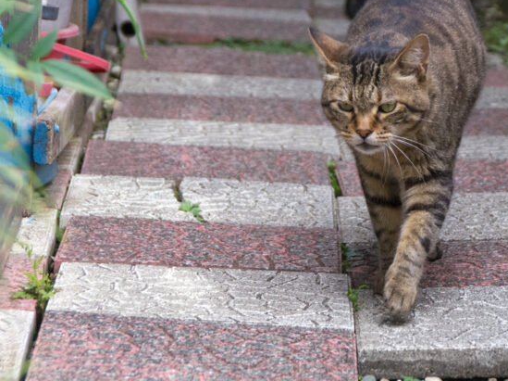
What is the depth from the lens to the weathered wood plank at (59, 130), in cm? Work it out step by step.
Edge pixels: (83, 93), (33, 161)
True size across the line of sight ≈ 29.8 cm
Size in the image = sqrt((83 - 33)^2 + (161 - 93)^2) = 84 px
Focal length ≈ 1880 px
Distance from the camera = focal length * true size / size in the image = 1880 * 29.8 / 84 = 667.0 cm
